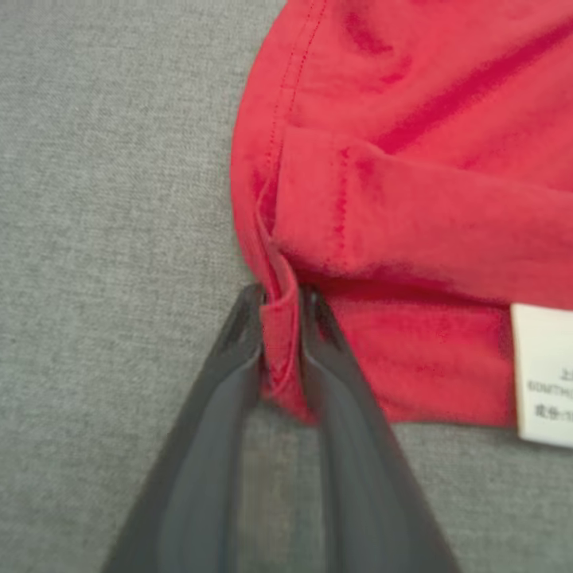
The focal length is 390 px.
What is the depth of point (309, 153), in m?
0.10
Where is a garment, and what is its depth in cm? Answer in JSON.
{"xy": [504, 152], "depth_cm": 12.6}
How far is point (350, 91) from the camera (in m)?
0.14
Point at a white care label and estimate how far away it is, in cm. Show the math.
Position in the image: (571, 343)
Edge pixels: (567, 311), (569, 447)
Size in pixels = sqrt((569 - 567)^2 + (447 - 311)^2) = 136 px
Real size ≈ 3.3 cm
Distance = focal length * real size / size in pixels = 390 * 3.3 / 136 = 9.5 cm
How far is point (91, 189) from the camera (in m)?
0.11
